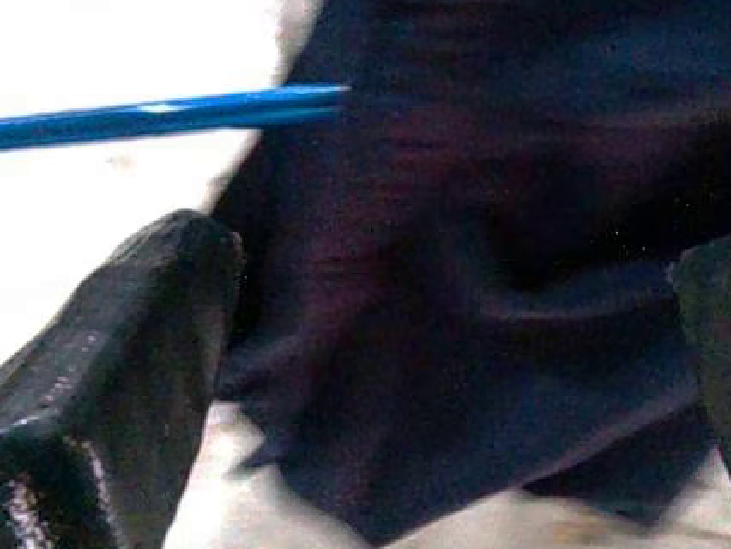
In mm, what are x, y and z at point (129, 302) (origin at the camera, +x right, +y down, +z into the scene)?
(-24, 3, 72)

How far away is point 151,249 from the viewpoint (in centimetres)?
8.2

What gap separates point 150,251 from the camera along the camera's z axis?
8.2 cm

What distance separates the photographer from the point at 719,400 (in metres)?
0.087

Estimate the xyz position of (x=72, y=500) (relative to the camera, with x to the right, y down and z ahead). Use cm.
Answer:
(-2.5, 1.9, 6.2)

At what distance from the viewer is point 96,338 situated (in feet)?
0.220

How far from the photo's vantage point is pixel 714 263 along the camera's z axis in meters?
0.088

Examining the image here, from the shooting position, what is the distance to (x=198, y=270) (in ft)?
0.286

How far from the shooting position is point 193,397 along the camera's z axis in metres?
0.086

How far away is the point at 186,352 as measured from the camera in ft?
0.273

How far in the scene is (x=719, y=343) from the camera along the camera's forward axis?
0.280 ft

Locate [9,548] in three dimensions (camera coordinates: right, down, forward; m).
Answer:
(-0.029, 0.023, 0.060)
